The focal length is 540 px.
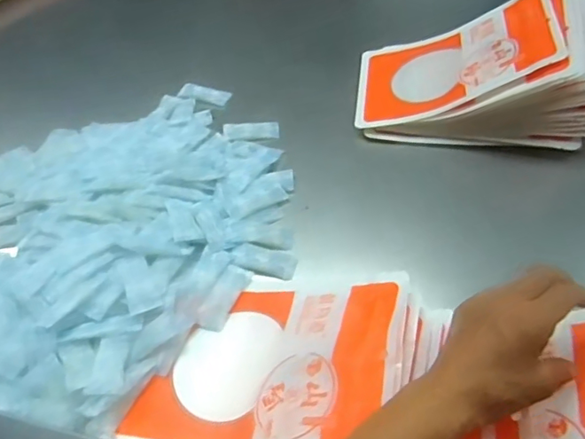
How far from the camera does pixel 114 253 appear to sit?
0.54 meters

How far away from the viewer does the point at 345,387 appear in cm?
39.9

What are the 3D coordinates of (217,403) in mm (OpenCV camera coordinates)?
(-60, 153, 450)

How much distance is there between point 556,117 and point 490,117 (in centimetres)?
6.8

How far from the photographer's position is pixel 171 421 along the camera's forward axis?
0.45 metres

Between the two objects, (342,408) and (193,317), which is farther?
(193,317)

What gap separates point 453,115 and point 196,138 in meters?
0.30

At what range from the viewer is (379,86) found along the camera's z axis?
689 millimetres

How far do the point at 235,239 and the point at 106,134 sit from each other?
0.23 metres

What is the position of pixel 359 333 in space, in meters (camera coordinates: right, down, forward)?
(0.054, 0.090, 0.424)

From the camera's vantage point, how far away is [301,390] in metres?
0.42

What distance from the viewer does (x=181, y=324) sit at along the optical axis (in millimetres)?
501

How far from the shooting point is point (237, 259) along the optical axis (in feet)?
1.77

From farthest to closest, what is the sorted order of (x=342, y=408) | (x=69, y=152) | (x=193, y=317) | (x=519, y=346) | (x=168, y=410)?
(x=69, y=152) > (x=193, y=317) > (x=168, y=410) > (x=342, y=408) > (x=519, y=346)

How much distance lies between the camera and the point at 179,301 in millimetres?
516

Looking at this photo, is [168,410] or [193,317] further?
[193,317]

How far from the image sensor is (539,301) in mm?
342

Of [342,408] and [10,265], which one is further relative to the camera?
[10,265]

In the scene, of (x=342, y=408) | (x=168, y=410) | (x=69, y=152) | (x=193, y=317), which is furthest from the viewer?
(x=69, y=152)

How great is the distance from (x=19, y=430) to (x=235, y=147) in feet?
1.18

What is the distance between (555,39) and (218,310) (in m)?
0.45

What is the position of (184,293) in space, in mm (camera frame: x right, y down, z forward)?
(-101, 70, 521)

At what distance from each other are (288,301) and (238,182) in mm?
161
